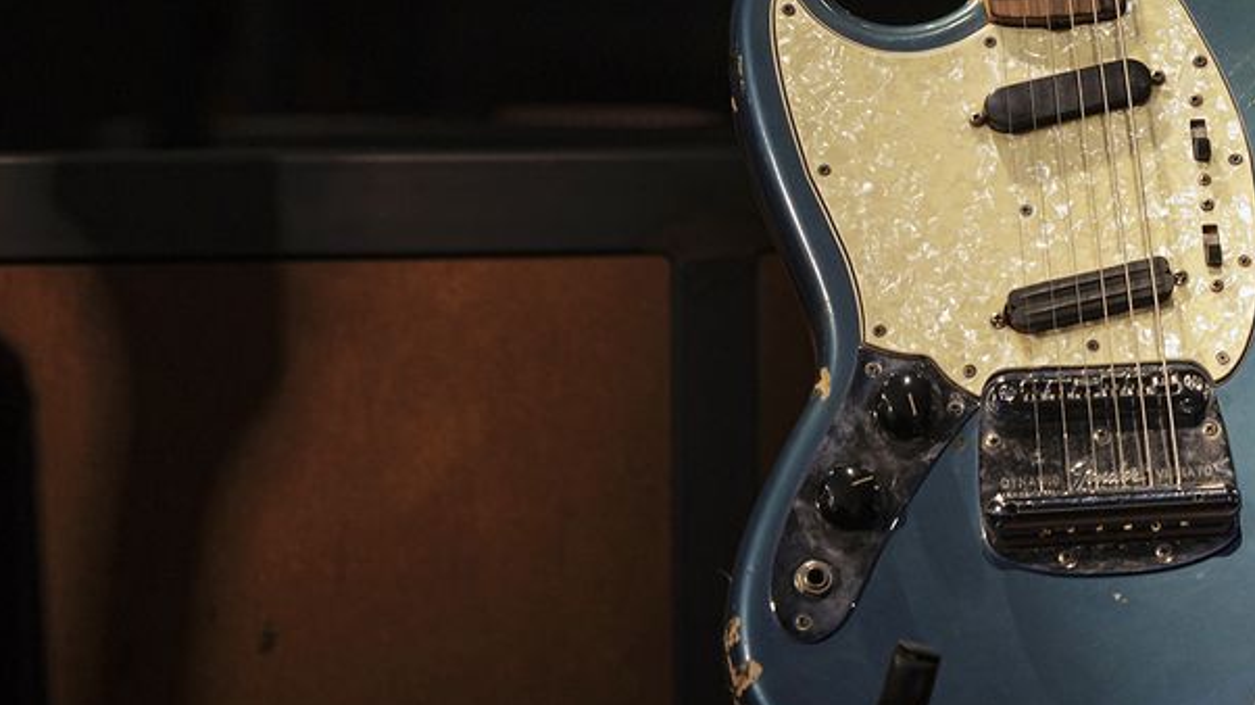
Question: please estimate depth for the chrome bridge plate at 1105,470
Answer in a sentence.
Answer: Its depth is about 1.63 m.

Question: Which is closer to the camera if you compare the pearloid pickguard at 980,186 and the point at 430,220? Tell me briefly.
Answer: Should be the pearloid pickguard at 980,186.

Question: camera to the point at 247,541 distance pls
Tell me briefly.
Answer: Maybe 2.08 m.

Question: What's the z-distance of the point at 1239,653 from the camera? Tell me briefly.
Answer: Roughly 1.61 m from the viewpoint.

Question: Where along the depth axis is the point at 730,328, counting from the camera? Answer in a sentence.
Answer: That's 2.02 m.

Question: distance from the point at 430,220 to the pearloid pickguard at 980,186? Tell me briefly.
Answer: About 0.49 m, straight-line.

